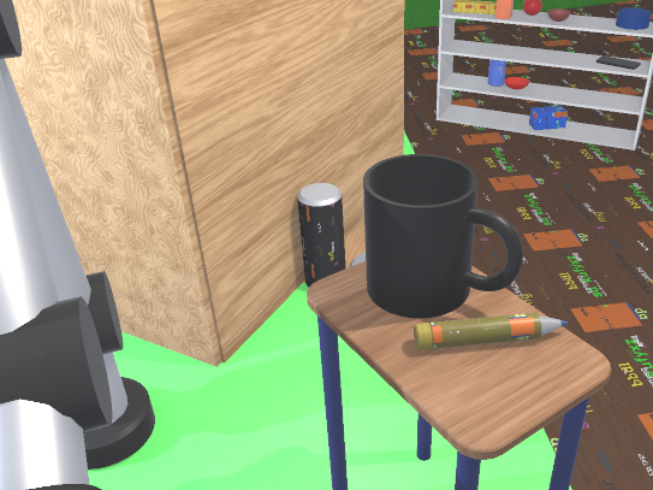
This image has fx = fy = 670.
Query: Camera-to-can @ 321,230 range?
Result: About 80.5 cm
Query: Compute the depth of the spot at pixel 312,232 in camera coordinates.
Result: About 81.0 cm
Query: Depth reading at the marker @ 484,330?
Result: About 40.6 cm
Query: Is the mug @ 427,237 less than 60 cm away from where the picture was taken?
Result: Yes
